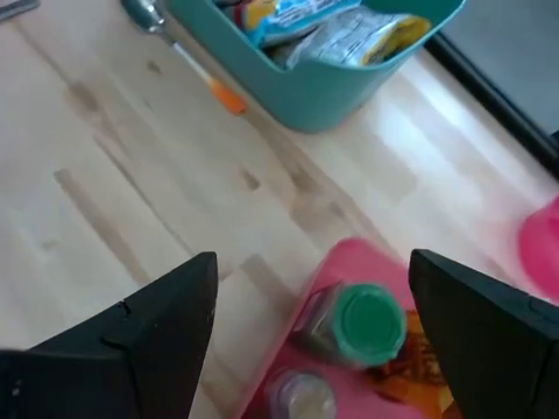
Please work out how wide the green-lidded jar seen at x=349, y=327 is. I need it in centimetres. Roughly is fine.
approximately 4 centimetres
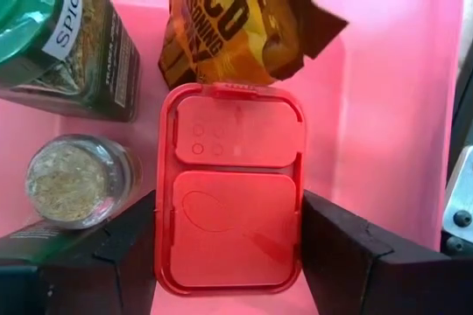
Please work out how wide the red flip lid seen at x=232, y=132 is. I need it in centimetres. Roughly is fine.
approximately 4 centimetres
